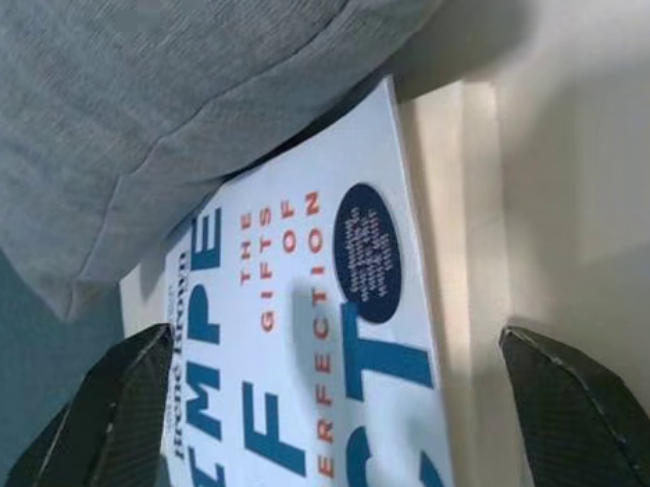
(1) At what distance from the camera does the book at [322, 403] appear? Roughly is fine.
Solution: 15 centimetres
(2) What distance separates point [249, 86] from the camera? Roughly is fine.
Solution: 12 centimetres
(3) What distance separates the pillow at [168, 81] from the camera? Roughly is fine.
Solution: 12 centimetres
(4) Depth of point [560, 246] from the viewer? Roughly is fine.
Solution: 11 centimetres
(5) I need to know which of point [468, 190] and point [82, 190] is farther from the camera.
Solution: point [82, 190]
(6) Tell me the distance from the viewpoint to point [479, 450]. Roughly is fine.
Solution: 11 centimetres
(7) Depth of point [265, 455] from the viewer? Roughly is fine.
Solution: 17 centimetres
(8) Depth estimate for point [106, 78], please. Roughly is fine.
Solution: 12 centimetres
